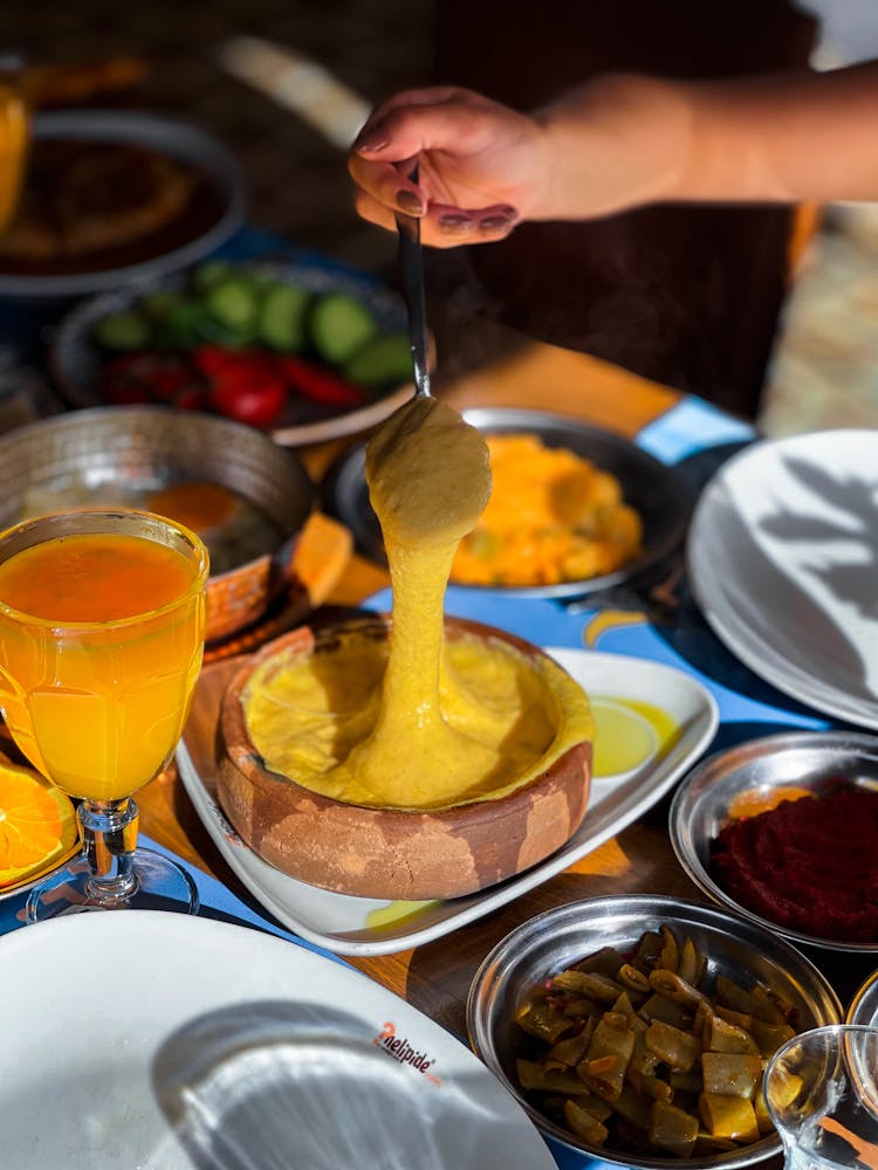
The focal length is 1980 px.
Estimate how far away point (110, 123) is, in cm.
145.9
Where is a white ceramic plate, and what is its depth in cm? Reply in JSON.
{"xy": [598, 825], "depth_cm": 83.7}
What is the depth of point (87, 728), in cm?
75.6
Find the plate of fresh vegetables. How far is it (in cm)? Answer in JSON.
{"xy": [242, 346], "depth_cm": 122.0}
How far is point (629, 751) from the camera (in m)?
0.882
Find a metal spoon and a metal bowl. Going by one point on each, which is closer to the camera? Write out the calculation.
Metal spoon: at (415, 294), depth ~ 85.6 cm
Metal bowl: at (553, 432), depth ~ 111.4 cm
Compare the depths: 85.6 < 111.4
Closer: metal spoon
